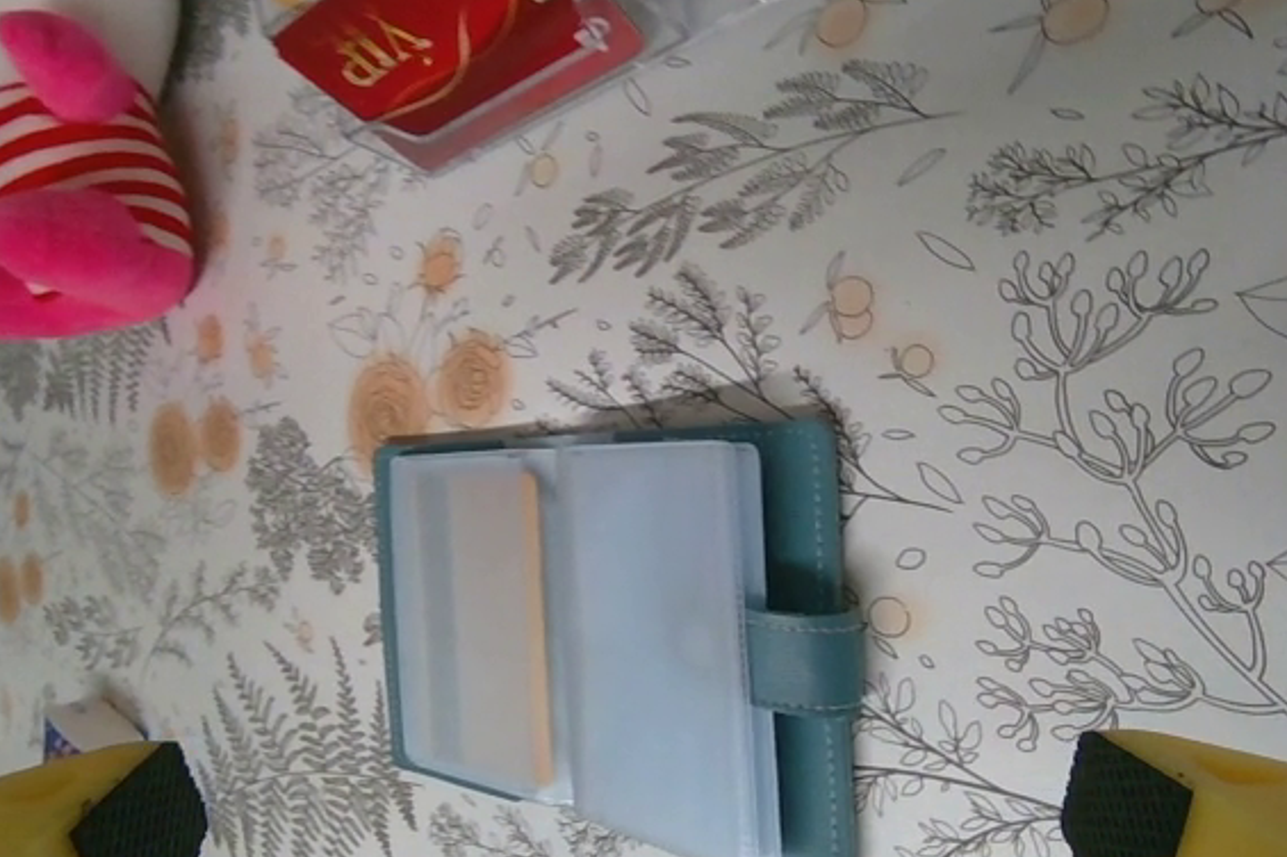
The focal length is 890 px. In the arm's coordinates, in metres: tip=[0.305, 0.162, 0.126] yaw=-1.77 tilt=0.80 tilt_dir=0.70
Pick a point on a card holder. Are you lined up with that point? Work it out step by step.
Card holder: at (597, 648)
Spot straight below the gripper: (972, 618)
Gap right in the image ≈ -0.086 m
Gap up in the image ≈ -0.013 m
Image right, in the arm's axes = (cos(yaw), sin(yaw)) = (cos(-1.77), sin(-1.77)) = (-0.198, -0.980)
Image up, in the arm's axes = (-sin(yaw), cos(yaw)) = (0.980, -0.198)
Move = gap right × image right + gap up × image up = -0.086 × (-0.198, -0.980) + (-0.013) × (0.980, -0.198) = (0.004, 0.087) m
New position = tip + move = (0.305, 0.162) + (0.004, 0.087) = (0.309, 0.249) m
Length of the move = √(0.004² + 0.087²) = 0.087 m
Lined up (within 0.02 m)? 0.087 ≥ 0.02, so no
